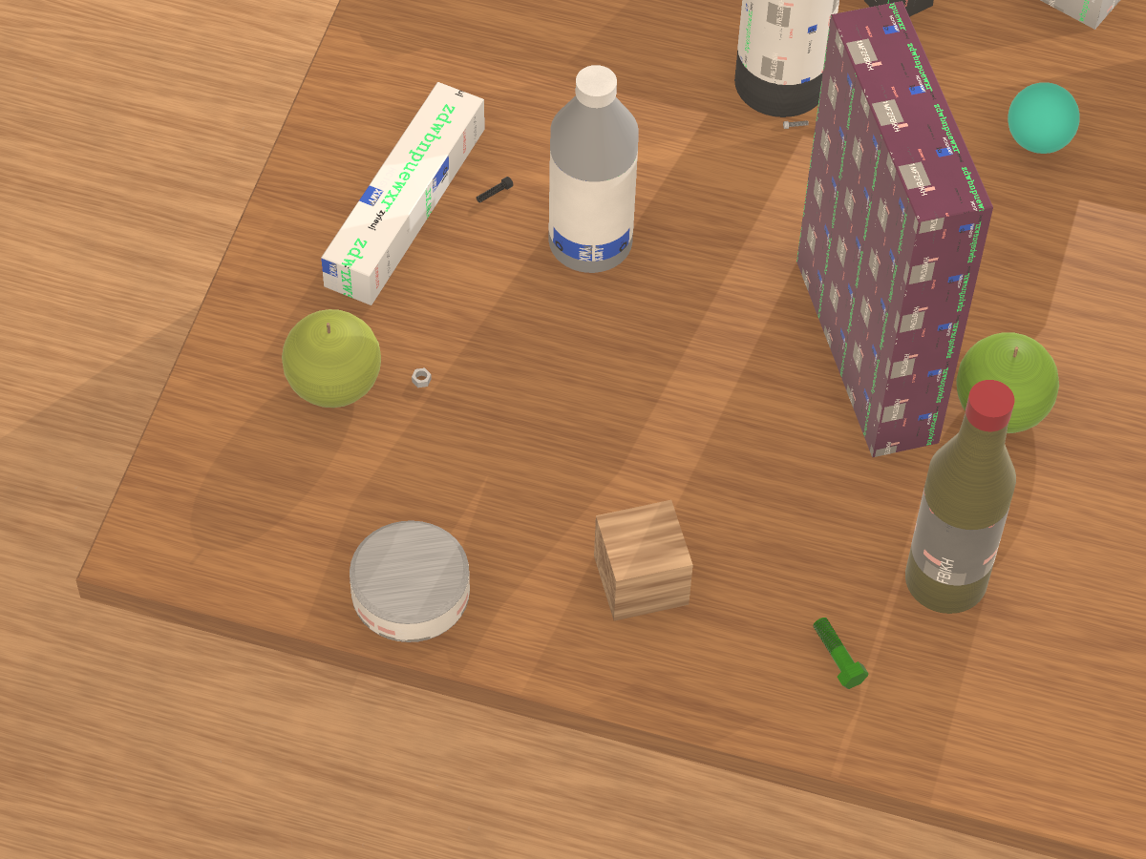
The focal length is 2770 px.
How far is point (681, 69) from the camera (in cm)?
227.3
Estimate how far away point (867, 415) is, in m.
2.05
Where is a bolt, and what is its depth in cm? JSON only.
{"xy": [840, 655], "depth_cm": 195.4}
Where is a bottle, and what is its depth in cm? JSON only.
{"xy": [592, 176], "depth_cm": 205.6}
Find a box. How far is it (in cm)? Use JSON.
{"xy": [890, 227], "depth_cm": 189.2}
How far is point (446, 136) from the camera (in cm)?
218.0
